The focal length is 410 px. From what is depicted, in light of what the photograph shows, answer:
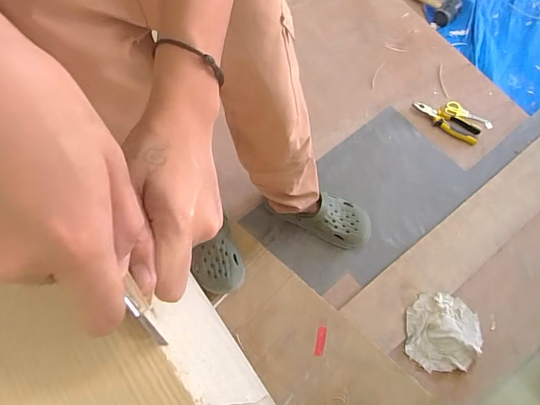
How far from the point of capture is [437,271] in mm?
971

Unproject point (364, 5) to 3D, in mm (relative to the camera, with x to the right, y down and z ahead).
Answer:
(323, -668, 1374)

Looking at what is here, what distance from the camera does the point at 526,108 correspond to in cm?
125.4

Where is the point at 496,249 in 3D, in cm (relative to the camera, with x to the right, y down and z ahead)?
(57.4, 11.8, 99.7)

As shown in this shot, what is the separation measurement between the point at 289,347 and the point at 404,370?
10.22 inches

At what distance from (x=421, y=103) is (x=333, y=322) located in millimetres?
688

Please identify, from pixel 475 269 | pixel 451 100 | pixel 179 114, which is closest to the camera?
pixel 179 114

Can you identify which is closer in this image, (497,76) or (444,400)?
(444,400)

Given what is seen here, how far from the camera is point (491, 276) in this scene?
0.96 meters

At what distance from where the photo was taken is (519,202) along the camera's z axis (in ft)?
3.40

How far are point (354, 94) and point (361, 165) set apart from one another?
24.5cm

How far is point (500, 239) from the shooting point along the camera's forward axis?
1005 millimetres

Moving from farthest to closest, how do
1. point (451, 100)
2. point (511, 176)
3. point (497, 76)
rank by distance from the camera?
1. point (497, 76)
2. point (451, 100)
3. point (511, 176)

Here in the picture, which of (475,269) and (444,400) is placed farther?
(475,269)

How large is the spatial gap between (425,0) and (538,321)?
118.5cm

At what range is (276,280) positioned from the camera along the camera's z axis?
3.259 feet

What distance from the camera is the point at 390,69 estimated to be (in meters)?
1.26

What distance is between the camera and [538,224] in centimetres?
100.2

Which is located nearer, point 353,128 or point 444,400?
point 444,400

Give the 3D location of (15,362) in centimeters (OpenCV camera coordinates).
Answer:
(-11.1, 7.0, 18.9)

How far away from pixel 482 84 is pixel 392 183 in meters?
0.46

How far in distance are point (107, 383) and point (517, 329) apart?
3.263 feet

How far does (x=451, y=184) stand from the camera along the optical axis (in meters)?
1.08
